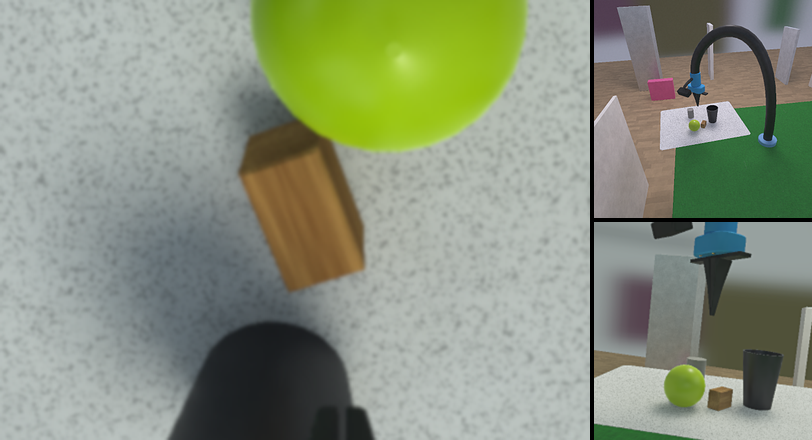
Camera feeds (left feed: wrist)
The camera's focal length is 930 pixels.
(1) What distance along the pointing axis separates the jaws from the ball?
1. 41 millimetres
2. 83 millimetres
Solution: 2
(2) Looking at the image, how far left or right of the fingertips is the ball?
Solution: right: 10 millimetres
